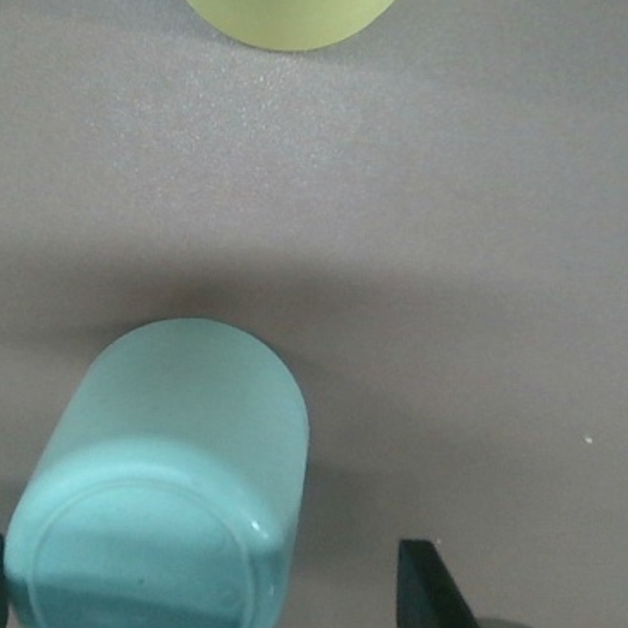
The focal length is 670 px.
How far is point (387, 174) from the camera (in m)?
0.195
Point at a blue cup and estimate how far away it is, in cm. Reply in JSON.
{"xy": [153, 523], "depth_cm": 12.5}
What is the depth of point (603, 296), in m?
0.200
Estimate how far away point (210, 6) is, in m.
0.174
